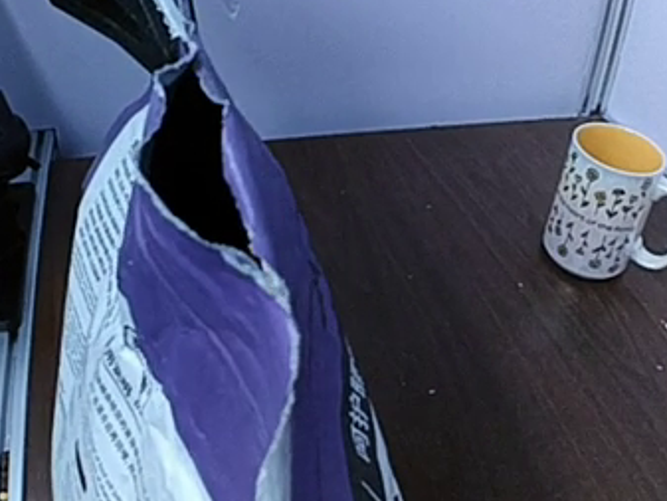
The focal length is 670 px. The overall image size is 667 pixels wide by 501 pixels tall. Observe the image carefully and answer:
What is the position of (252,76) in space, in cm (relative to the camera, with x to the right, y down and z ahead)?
(-9.1, -19.7, 74.2)

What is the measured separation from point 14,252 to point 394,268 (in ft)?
1.09

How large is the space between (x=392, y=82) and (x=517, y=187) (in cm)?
20.8

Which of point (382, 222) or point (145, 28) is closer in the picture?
point (145, 28)

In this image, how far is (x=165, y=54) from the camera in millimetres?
202

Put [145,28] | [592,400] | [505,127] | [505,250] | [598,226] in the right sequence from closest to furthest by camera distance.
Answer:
[145,28] → [592,400] → [598,226] → [505,250] → [505,127]

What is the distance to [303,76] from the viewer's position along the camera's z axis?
2.493ft

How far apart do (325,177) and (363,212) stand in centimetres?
7.0

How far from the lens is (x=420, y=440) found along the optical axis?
1.476 ft

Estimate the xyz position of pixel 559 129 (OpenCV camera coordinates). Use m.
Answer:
(0.289, -0.149, 0.815)

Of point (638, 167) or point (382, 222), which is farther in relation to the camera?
point (382, 222)

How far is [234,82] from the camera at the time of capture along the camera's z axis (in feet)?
2.44

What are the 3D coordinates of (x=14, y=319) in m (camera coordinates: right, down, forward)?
(-0.248, 0.058, 0.486)

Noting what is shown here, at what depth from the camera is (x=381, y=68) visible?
0.78 m

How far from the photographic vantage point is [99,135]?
0.74 meters

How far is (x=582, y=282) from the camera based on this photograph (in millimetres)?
590

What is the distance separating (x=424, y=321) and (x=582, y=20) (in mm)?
528

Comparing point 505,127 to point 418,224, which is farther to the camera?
point 505,127

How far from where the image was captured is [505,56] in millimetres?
822

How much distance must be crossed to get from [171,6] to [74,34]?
537 millimetres

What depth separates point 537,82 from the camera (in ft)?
2.82

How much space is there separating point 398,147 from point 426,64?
0.13m

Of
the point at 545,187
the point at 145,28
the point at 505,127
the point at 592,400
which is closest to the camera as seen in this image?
the point at 145,28
